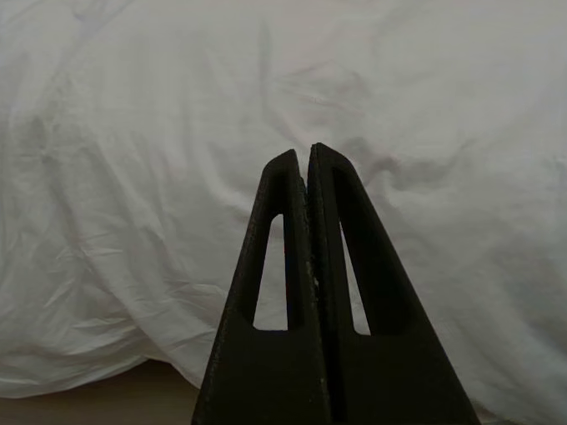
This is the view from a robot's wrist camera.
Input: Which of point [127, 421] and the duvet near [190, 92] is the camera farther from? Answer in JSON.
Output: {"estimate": "point [127, 421]"}
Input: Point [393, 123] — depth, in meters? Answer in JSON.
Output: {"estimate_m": 0.480}
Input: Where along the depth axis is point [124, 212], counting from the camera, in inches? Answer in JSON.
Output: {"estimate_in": 19.7}
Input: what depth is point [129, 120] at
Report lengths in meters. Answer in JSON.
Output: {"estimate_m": 0.496}
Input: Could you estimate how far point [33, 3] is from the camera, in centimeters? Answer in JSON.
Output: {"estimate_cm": 56.1}
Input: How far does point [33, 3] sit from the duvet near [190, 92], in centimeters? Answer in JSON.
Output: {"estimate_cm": 22.0}
